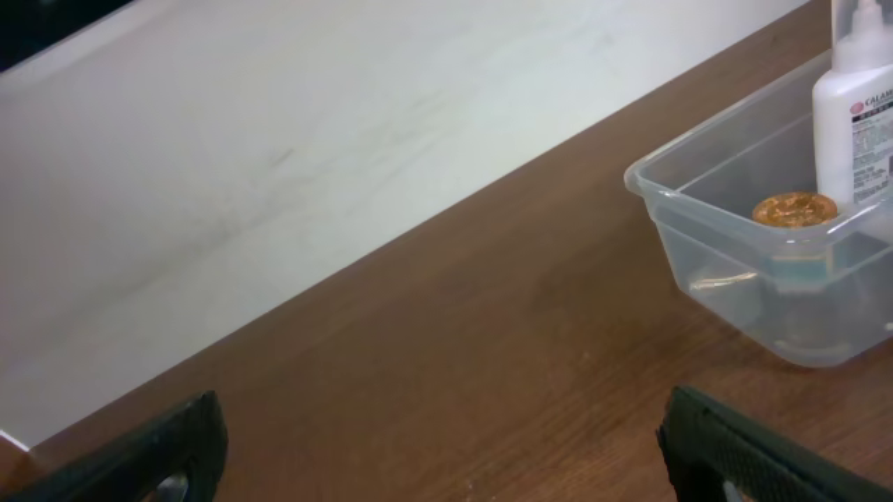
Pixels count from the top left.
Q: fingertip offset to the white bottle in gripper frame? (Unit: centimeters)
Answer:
23.6 right, 4.2 up, 20.4 forward
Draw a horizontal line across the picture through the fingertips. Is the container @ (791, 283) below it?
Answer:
no
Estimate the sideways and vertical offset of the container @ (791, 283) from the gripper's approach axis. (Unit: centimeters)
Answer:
16.3 right, 3.4 down
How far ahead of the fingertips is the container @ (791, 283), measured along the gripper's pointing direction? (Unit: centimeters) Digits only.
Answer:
11.3
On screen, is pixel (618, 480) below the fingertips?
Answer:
yes
